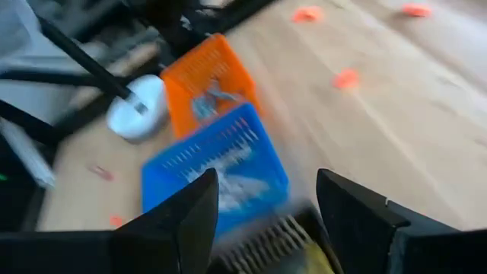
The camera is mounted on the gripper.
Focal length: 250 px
the orange basket seen at [210, 63] offset from the jaw tips along pointing direction: 0.310 m
the blue basket seen at [236, 132] offset from the jaw tips along pointing direction: 0.179 m
the blue basket seen at [236, 132] lateral offset from jaws: 0.025 m to the left
